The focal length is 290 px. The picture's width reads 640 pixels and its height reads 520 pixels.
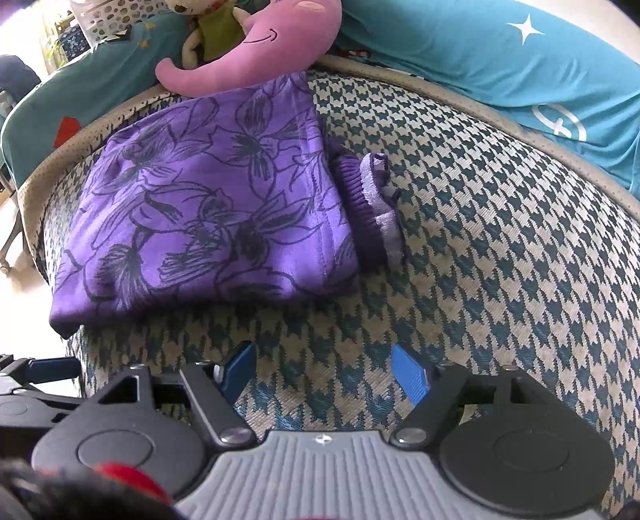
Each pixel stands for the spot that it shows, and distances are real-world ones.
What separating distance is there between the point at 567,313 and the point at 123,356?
0.32m

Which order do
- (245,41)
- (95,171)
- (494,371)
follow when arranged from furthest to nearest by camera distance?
(245,41) → (95,171) → (494,371)

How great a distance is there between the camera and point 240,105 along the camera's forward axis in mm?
247

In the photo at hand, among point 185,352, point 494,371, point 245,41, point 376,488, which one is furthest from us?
point 245,41

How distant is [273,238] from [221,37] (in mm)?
449

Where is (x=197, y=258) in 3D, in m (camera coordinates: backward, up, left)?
(-0.156, 0.010, 0.070)

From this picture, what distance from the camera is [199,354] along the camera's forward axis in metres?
0.17

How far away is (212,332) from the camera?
7.10 inches

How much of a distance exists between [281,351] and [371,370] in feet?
0.18

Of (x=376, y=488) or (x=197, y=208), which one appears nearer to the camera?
(x=376, y=488)

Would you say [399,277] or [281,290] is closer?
[281,290]

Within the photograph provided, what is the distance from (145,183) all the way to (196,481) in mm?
221

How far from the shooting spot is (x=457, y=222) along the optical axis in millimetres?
209

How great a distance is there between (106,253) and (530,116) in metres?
0.45

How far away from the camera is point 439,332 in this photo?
0.17 metres

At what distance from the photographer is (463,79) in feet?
0.99

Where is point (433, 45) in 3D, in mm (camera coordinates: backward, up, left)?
(-301, 323, -155)

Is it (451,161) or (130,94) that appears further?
(130,94)

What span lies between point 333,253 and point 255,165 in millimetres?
112

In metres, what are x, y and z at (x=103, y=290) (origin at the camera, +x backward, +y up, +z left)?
(-0.157, -0.009, 0.145)

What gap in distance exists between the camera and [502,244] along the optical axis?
19.4 centimetres

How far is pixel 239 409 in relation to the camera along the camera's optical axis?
15.3 centimetres

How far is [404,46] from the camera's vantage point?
331 mm
